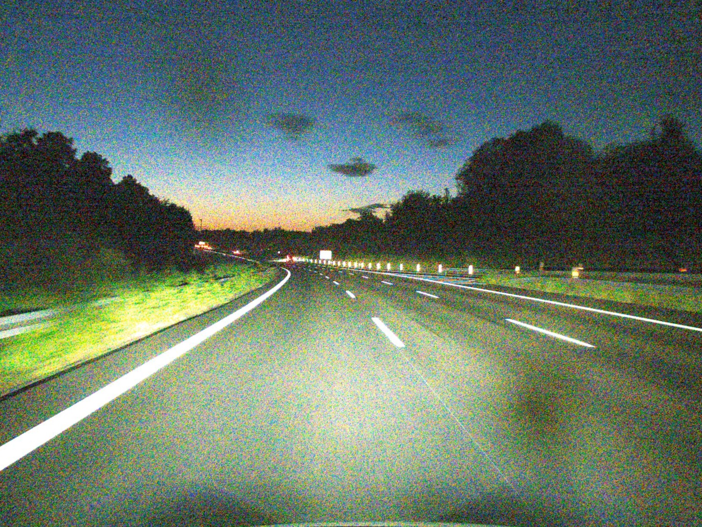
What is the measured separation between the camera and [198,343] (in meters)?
13.1

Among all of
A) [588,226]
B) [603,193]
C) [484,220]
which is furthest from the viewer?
[484,220]

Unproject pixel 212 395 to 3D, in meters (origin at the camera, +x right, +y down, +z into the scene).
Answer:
(-1.57, 1.43, 8.03)

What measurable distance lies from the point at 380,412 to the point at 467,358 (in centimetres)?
447

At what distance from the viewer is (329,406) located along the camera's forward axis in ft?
24.7

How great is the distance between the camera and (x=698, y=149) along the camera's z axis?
53.4 metres

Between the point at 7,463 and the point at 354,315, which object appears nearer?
the point at 7,463

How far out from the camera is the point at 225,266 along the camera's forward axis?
4573cm

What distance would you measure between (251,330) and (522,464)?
35.0 ft

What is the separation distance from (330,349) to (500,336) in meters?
4.43

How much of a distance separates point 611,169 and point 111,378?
62027 mm

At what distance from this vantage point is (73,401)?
768 cm

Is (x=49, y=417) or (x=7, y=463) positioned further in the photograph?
(x=49, y=417)

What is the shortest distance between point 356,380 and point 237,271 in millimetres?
36740

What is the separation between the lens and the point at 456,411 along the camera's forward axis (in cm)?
734

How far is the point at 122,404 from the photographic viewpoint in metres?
7.61

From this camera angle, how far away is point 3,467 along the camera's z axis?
5.25 m

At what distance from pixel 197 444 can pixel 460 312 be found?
654 inches

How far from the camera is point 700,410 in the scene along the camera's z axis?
7.56 metres

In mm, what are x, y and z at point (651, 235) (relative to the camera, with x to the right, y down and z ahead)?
(21714, -1947, 51087)

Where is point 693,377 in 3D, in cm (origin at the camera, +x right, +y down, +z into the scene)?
(476, 150, 984)

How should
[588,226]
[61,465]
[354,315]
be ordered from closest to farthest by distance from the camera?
[61,465]
[354,315]
[588,226]

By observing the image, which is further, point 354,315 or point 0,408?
point 354,315
